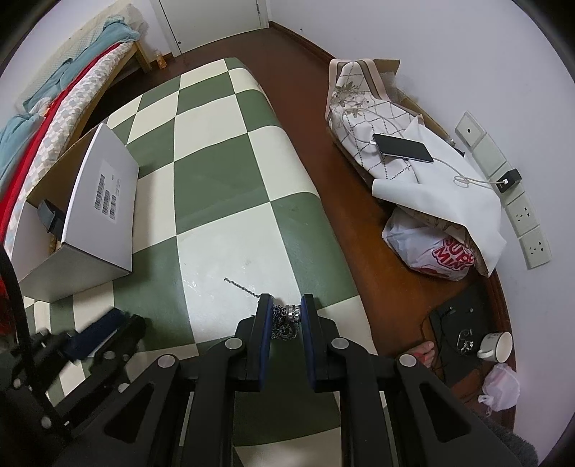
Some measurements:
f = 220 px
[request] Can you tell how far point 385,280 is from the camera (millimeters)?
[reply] Approximately 544 millimeters
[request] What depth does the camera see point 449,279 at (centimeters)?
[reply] Approximately 47.4 centimeters
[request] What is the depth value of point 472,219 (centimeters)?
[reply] Approximately 30.7 centimeters
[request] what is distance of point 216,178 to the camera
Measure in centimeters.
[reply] Approximately 16.5 centimeters
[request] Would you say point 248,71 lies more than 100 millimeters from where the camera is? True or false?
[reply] True
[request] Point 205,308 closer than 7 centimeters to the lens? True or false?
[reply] False
